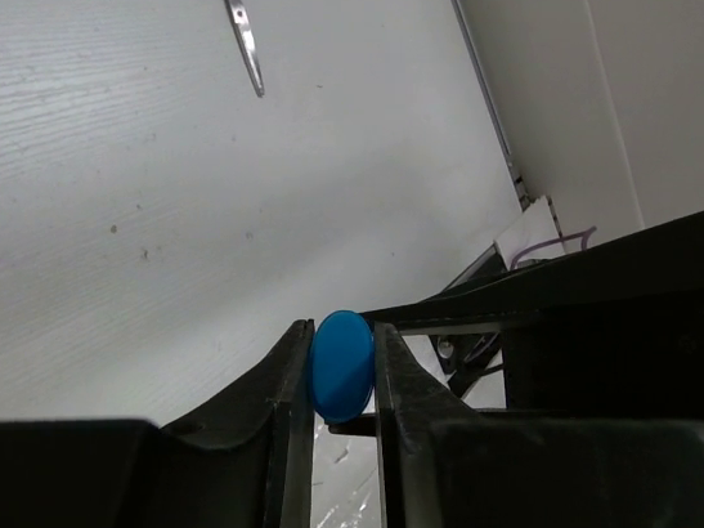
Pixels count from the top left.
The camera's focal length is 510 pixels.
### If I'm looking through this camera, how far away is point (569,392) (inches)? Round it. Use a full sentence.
In this image, the depth of point (569,392) is roughly 7 inches.

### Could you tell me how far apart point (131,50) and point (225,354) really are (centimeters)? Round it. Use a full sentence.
The Euclidean distance from point (131,50) to point (225,354) measures 24 centimeters.

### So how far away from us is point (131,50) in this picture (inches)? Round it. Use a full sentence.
From where the picture was taken, point (131,50) is about 15 inches away.

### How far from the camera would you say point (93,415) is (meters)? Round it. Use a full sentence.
The range from the camera to point (93,415) is 0.32 meters.

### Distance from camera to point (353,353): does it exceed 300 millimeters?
Nope

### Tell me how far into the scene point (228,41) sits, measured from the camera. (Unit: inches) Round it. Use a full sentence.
From the viewpoint of this photo, point (228,41) is 17 inches away.

